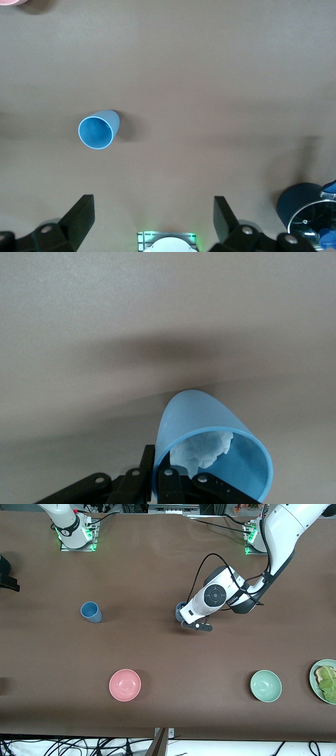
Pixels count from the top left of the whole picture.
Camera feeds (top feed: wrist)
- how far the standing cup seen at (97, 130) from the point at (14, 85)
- Close to 9.8 in.
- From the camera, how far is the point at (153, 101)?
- 20.6 in, roughly.
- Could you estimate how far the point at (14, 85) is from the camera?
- Approximately 20.5 in.
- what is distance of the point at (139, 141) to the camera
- Roughly 22.2 in.
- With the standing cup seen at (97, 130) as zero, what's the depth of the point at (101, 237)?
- 6.9 in behind.
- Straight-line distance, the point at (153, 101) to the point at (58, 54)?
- Roughly 10.2 in.
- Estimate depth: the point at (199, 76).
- The camera is 19.7 in from the point at (199, 76).
